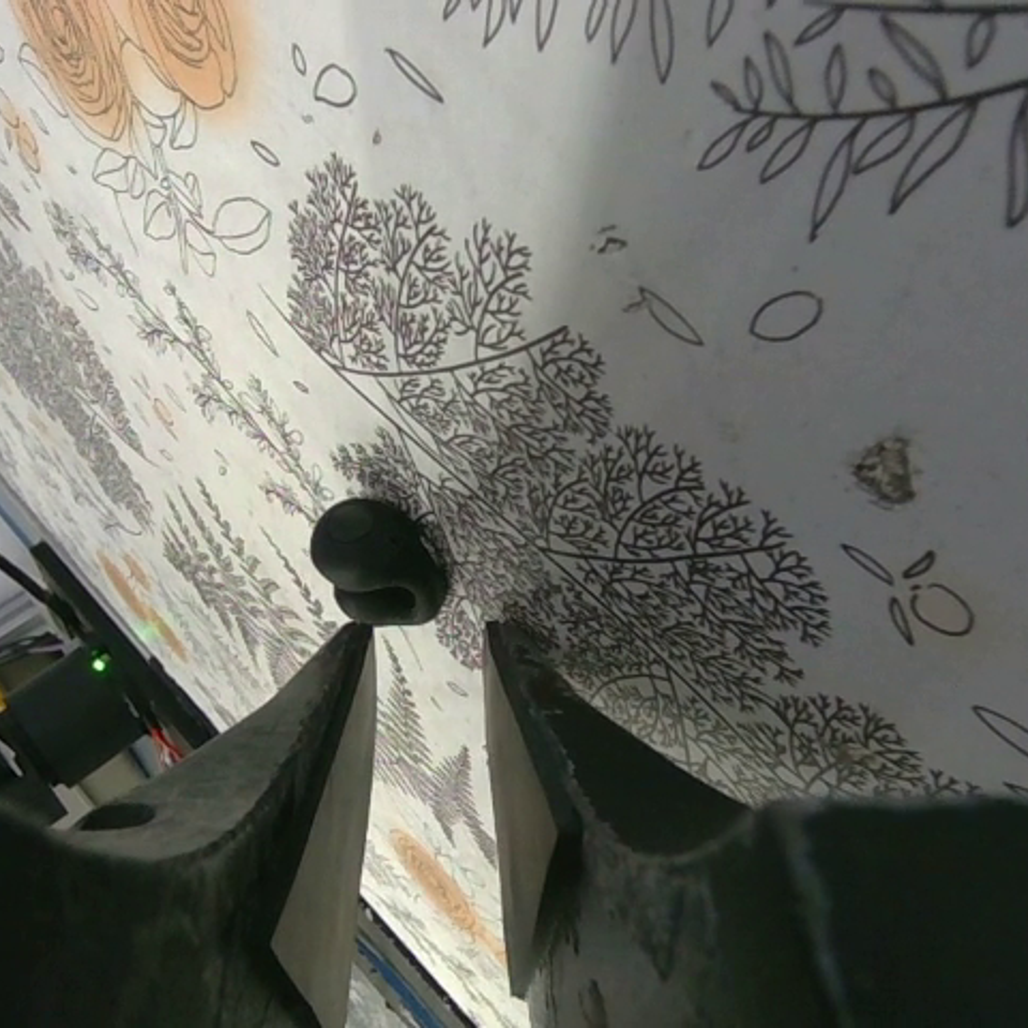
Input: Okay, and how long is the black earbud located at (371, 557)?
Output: ~2.5 cm
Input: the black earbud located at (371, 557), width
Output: ~1.7 cm
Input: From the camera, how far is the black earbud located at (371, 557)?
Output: ~14.7 cm
